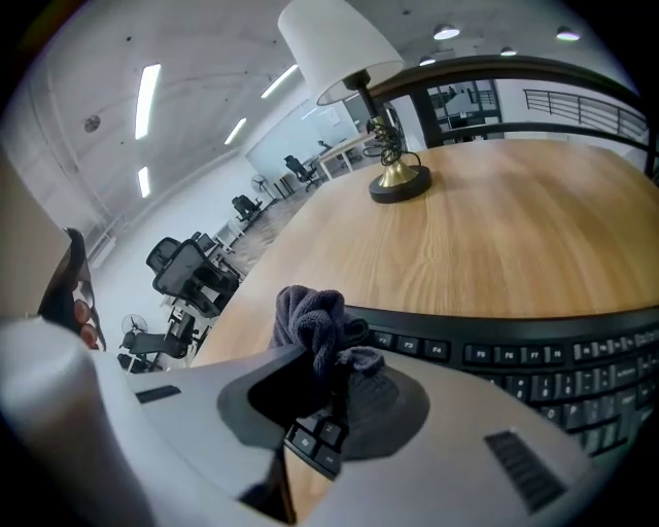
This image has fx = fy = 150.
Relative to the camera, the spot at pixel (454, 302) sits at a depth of 11 centimetres.
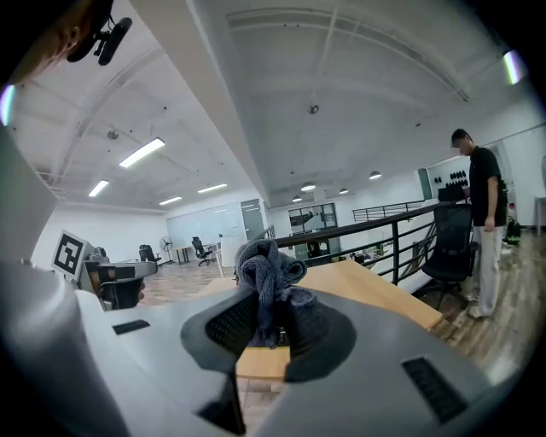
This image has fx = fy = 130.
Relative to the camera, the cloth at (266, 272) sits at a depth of 9 centimetres.
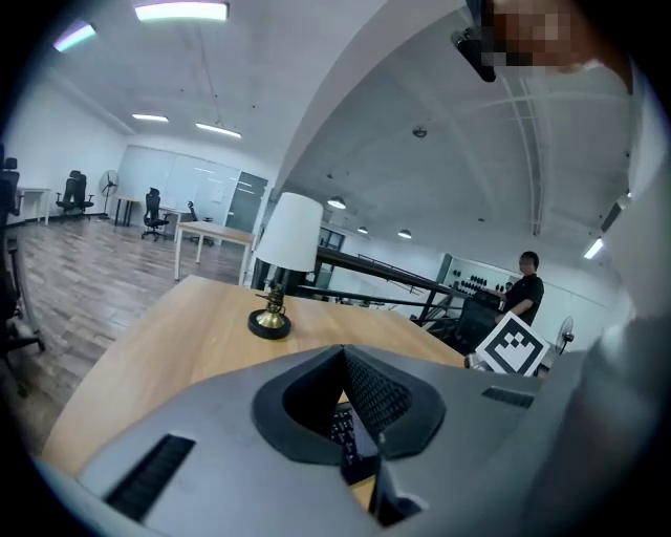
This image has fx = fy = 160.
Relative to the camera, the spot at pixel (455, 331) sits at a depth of 161 centimetres.
